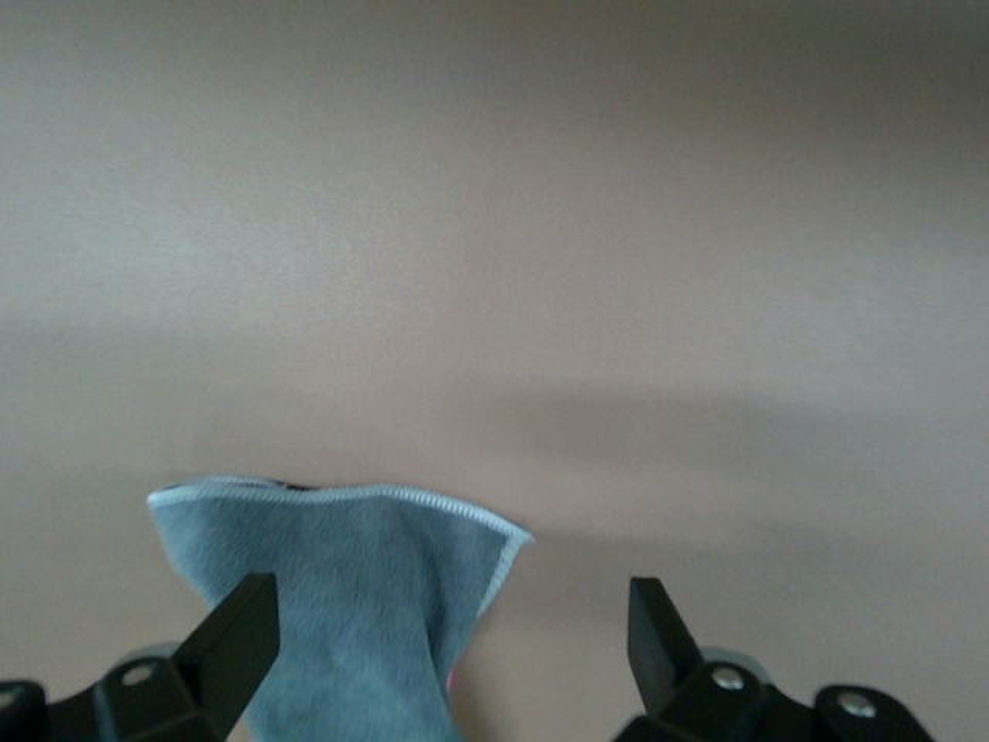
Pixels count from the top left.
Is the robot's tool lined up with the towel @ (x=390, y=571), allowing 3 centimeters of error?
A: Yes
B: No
B
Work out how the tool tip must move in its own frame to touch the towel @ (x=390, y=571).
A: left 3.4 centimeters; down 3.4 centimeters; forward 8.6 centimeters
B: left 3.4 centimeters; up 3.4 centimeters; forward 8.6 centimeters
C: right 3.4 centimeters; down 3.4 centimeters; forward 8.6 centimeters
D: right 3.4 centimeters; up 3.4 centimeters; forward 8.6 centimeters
A
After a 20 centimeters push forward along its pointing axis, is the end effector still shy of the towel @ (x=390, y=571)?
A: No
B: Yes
A
